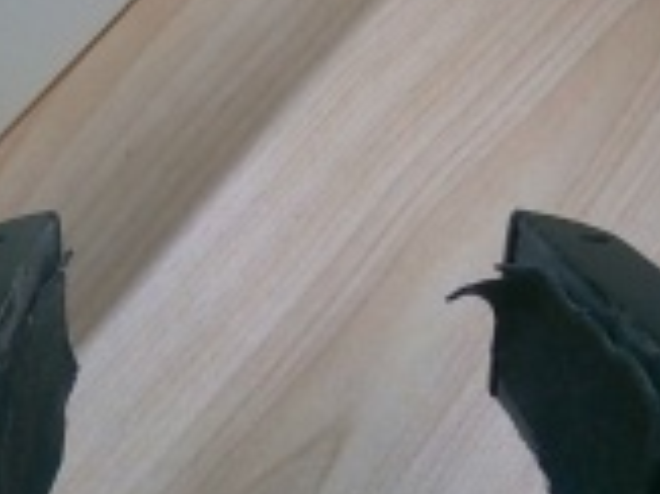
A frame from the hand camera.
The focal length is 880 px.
Prompt: Guess how far point (x=467, y=163) is from the lens. Tell me briefly.
Response: Around 193 millimetres.

Prompt: I want to know how far point (x=265, y=334) is from the camera. Tell me briefly.
Response: I'd say 171 millimetres.

Prompt: From this vantage point, how far off is point (x=552, y=168)? Tell me briefly.
Response: The camera is 195 millimetres from point (x=552, y=168).

Prompt: Compute the depth of point (x=451, y=224) in camera coordinates. Tell me briefly.
Response: Close to 186 millimetres.

